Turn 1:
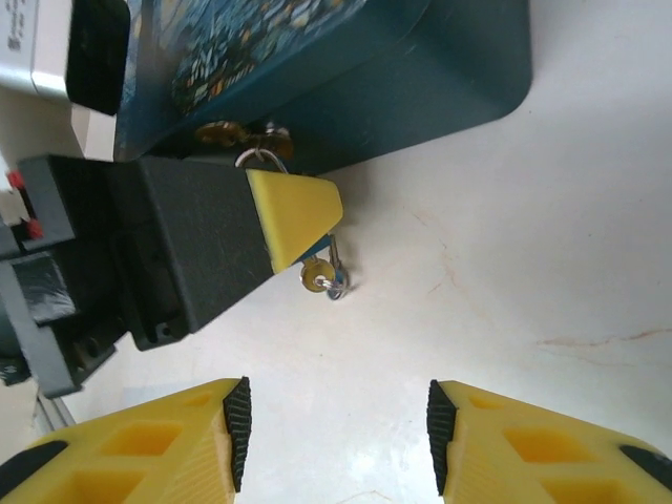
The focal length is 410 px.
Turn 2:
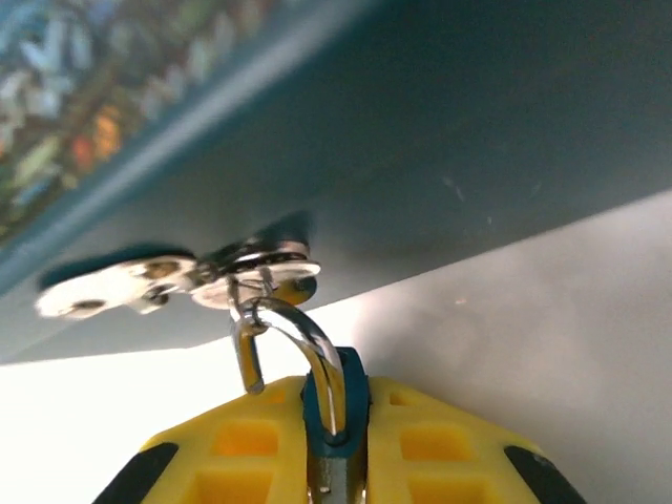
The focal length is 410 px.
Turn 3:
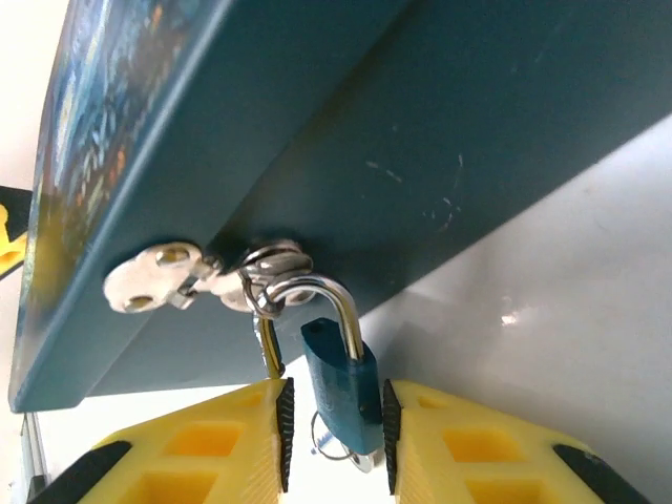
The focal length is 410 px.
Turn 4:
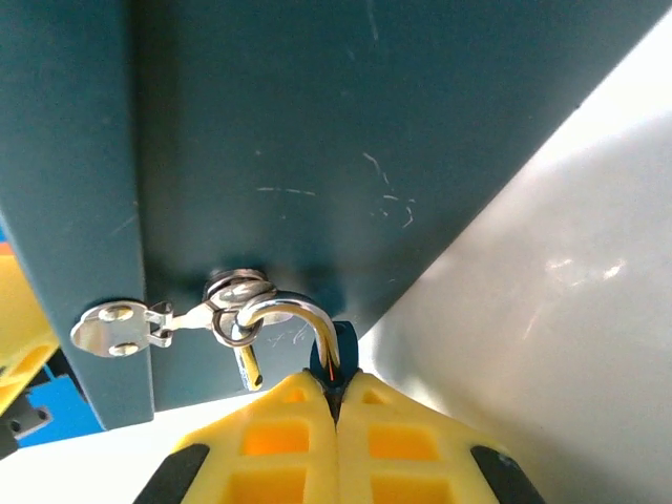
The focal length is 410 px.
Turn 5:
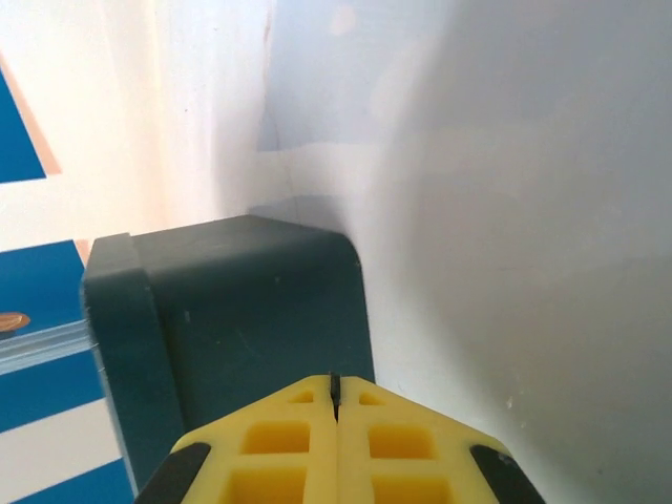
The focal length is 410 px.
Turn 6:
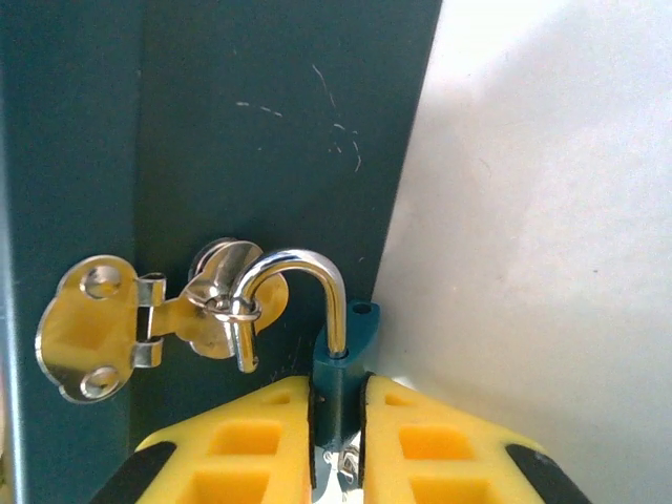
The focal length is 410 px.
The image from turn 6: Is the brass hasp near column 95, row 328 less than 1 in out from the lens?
no
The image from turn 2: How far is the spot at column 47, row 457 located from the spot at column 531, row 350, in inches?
9.1
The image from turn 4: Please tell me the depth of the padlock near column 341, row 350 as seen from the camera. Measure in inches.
3.7
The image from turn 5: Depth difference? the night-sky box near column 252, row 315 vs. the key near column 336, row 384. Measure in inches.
1.1
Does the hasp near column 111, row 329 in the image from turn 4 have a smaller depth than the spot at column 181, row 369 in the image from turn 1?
yes
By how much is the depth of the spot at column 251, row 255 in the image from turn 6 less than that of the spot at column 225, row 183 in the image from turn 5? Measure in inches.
7.2
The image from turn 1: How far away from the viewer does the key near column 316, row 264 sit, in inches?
6.7
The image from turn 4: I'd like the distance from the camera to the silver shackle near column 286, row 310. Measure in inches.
3.2
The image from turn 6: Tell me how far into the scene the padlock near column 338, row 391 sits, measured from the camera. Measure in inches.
3.1
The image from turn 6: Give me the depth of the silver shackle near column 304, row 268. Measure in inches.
2.8
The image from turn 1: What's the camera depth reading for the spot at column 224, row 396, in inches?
3.1
